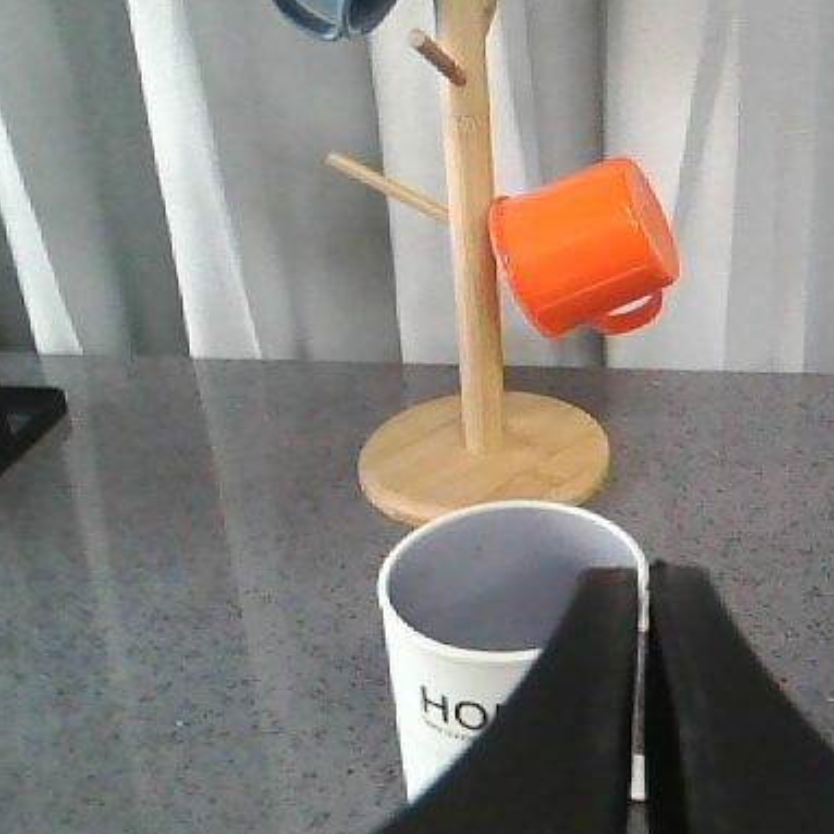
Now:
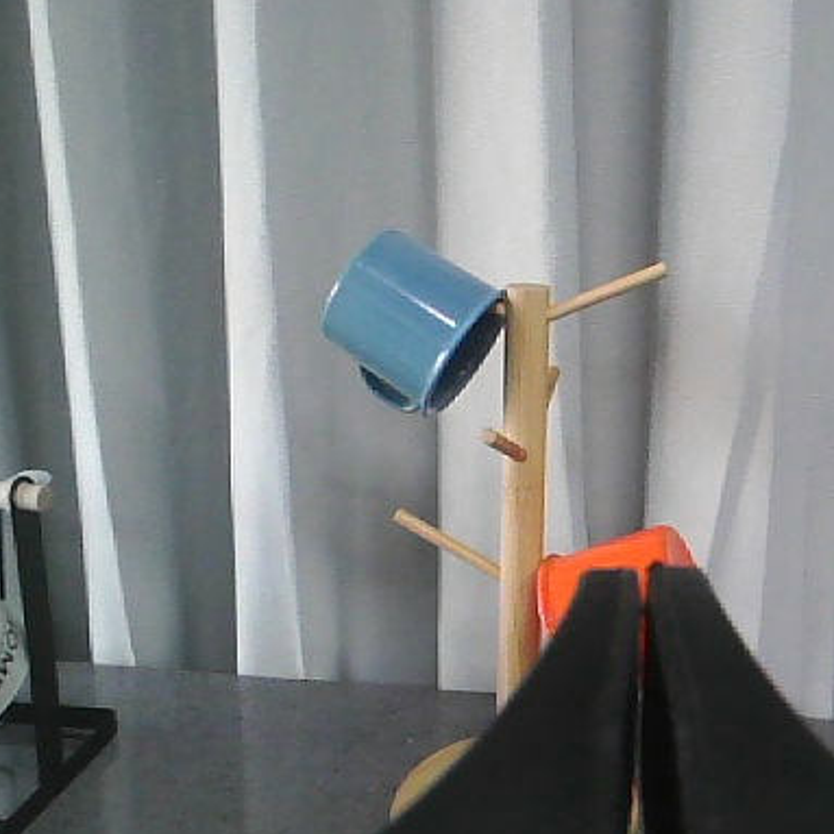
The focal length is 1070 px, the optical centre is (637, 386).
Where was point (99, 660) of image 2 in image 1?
[43, 351]
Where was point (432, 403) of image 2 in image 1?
[352, 21]
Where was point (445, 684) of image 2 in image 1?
[408, 358]
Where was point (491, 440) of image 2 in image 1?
[419, 44]
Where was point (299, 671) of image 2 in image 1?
[255, 352]
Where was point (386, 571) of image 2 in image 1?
[335, 248]
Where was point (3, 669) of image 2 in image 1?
out of view
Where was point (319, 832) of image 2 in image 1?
[286, 487]
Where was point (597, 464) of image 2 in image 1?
[551, 119]
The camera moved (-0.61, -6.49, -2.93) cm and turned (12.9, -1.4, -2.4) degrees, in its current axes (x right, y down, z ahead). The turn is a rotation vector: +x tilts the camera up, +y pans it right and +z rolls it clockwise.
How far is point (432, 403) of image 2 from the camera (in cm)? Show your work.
Match in image 1: (352, 21)
Lens distortion: small
With the camera's turn undone = (352, 21) rotated by (-12.9, 1.4, 2.4) degrees = (403, 266)
Disparity in y = 266 - 403 = -137 px
Pixels from centre = 266 - 386 = -120 px
Depth = (focal length * move down - pixels from centre * move ahead) / disparity = (1070 * (-6.49) - (-120) * (-2.93)) / (-137) = (-6944.3 - 351.6) / (-137) = -7295.9 / (-137) = 53.3 cm
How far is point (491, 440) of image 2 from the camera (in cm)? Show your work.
Match in image 1: (419, 44)
Lens distortion: small
With the camera's turn undone = (419, 44) rotated by (-12.9, 1.4, 2.4) degrees = (464, 289)
Disparity in y = 289 - 440 = -151 px
Pixels from centre = 289 - 386 = -97 px
Depth = (focal length * move down - pixels from centre * move ahead) / disparity = (1070 * (-6.49) - (-97) * (-2.93)) / (-151) = (-6944.3 - 284.21) / (-151) = -7228.51 / (-151) = 47.9 cm
